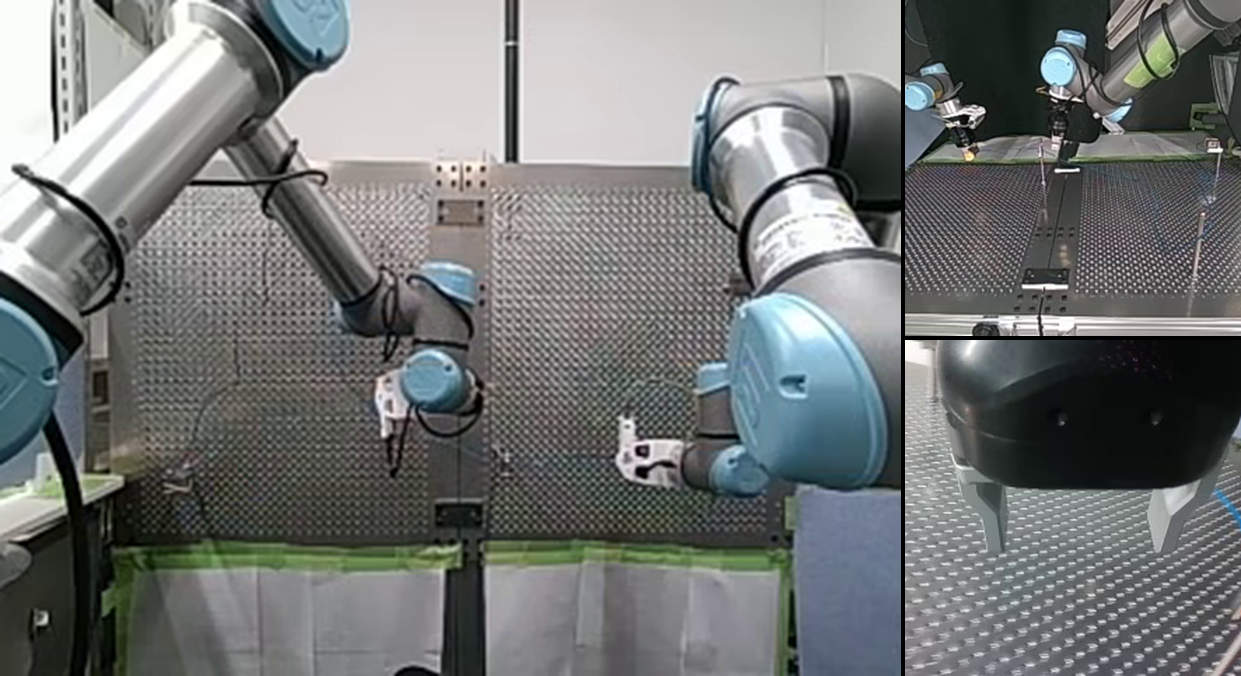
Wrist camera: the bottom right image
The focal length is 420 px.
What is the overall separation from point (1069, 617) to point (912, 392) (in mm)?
510

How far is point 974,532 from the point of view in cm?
44.0

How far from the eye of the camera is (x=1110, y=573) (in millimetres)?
441

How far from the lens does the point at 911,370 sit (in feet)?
2.572

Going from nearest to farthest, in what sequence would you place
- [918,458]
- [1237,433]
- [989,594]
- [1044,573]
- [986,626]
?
[986,626], [989,594], [1044,573], [918,458], [1237,433]

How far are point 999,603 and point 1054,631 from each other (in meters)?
0.053

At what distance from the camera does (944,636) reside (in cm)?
32.7

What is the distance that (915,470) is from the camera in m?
0.508

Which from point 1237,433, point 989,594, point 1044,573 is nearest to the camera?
point 989,594

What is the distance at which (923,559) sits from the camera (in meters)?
0.390

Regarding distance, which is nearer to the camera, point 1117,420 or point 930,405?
point 1117,420

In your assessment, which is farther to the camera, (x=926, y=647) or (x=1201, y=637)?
(x=1201, y=637)

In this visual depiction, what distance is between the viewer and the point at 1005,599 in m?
0.372

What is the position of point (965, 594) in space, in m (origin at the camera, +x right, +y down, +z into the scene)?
(-0.094, 0.076, 0.369)

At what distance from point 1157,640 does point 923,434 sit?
41.6 cm

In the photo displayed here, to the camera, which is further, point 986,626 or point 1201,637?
point 1201,637

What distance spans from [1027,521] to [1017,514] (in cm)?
1.6

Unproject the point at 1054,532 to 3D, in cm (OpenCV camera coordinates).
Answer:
(-2.1, 2.7, 47.3)

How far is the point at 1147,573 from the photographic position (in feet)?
1.487

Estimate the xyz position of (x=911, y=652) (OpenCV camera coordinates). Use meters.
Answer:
(-0.120, 0.107, 0.307)

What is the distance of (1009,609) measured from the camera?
365 mm

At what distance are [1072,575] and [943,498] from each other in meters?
0.174

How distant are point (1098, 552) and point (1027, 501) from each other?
0.365 ft
